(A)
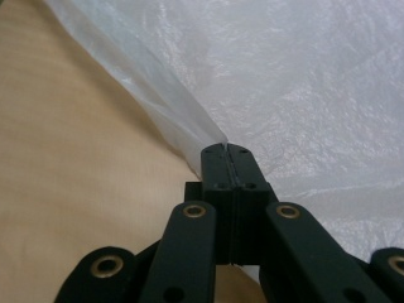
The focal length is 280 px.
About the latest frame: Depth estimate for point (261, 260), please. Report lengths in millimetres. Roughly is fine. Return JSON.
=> {"answer_mm": 84}
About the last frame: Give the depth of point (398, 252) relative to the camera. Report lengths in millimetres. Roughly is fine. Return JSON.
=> {"answer_mm": 64}
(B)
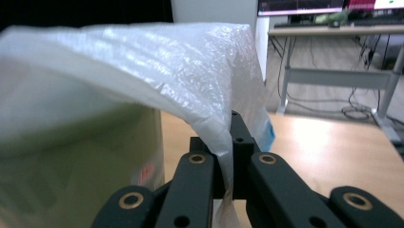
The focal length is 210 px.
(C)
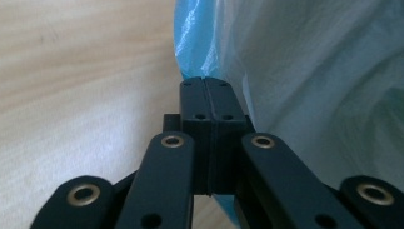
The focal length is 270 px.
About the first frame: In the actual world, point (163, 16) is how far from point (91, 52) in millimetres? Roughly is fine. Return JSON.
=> {"answer_mm": 57}
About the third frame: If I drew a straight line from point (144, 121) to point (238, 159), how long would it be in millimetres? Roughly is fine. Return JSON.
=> {"answer_mm": 126}
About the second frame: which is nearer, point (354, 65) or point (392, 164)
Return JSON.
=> {"answer": "point (392, 164)"}
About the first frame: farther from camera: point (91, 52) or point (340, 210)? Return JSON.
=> {"answer": "point (91, 52)"}
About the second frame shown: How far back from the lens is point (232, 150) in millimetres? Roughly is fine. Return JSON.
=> {"answer_mm": 80}
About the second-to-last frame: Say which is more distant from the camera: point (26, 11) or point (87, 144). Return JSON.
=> {"answer": "point (26, 11)"}
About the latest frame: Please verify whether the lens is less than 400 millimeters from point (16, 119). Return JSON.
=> {"answer": true}
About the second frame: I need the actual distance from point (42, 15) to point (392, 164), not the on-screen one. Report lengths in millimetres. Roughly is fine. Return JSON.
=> {"answer_mm": 1509}
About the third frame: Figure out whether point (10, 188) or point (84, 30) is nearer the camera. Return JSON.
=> {"answer": "point (10, 188)"}
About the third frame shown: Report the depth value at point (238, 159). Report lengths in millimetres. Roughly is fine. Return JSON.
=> {"answer_mm": 86}
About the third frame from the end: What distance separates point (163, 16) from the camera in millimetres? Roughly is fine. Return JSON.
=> {"answer_mm": 194}
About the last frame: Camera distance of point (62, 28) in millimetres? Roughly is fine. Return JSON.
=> {"answer_mm": 209}
